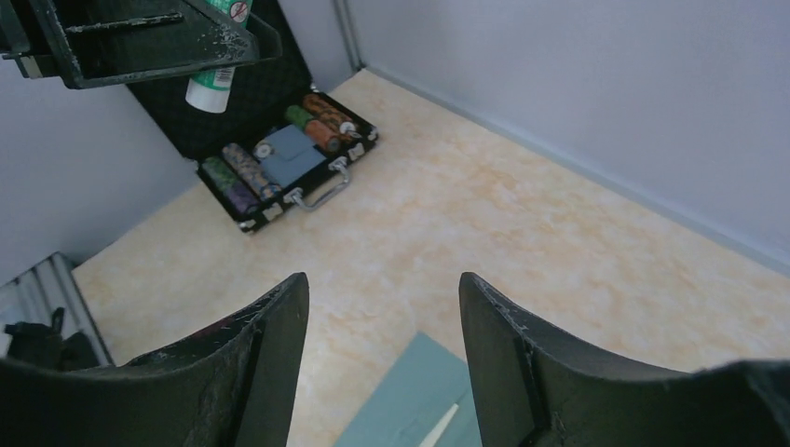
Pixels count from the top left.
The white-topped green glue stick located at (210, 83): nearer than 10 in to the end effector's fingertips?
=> yes
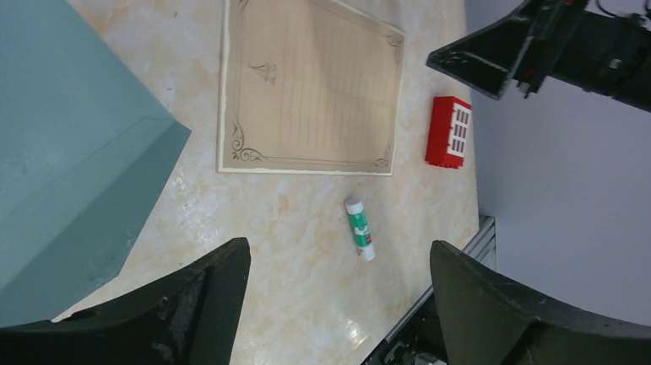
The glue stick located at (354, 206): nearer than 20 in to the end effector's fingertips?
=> yes
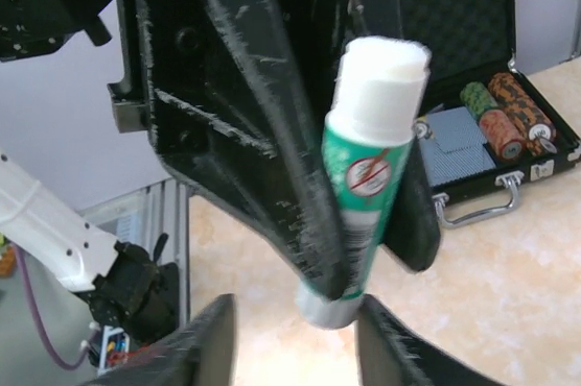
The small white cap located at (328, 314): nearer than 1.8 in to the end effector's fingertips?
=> yes
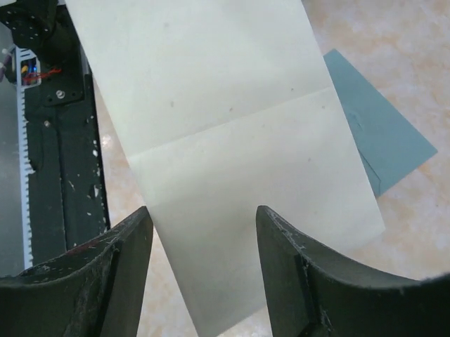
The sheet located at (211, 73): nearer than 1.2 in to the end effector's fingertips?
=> no
